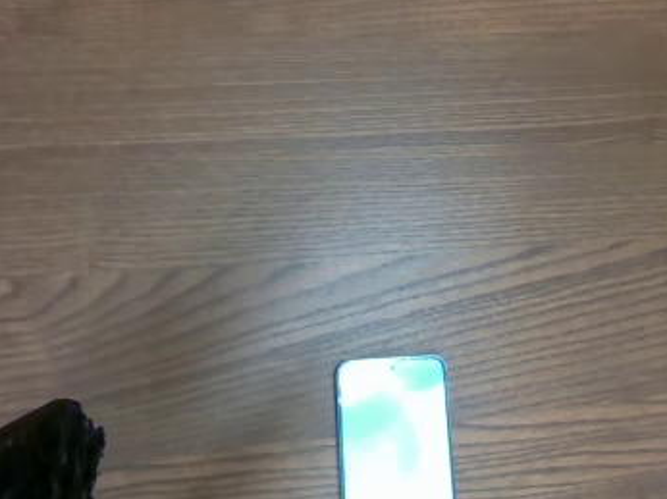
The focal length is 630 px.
Q1. Does the phone lie closer than 20 cm to the tips of the claw? Reply YES or NO.
A1. NO.

